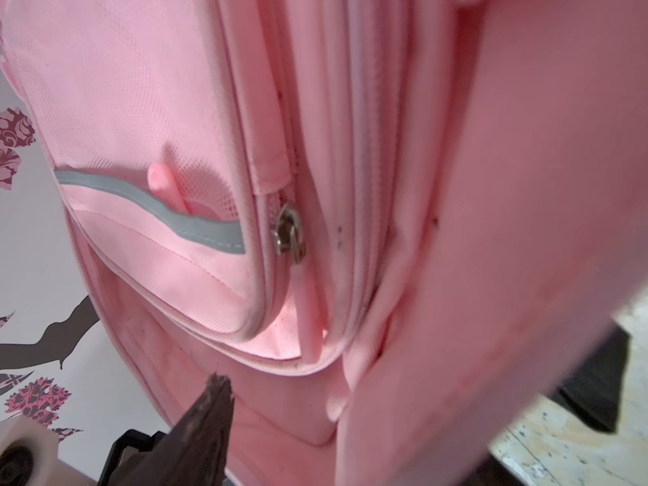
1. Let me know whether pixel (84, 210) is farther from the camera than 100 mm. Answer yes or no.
Yes
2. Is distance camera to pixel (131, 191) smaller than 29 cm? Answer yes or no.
Yes
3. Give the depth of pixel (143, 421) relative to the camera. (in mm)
581 mm
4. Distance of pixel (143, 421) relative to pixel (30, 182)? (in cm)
49.1 cm
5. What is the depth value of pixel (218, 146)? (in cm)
8.4 cm
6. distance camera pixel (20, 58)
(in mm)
154 mm
